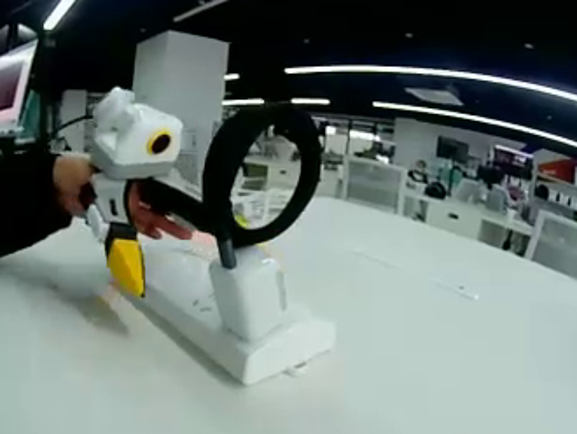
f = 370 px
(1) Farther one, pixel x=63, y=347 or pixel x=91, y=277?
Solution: pixel x=91, y=277
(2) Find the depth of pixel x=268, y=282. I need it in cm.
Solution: 23.0
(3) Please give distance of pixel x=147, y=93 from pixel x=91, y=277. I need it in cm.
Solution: 537.6
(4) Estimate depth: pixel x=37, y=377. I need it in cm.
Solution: 18.0
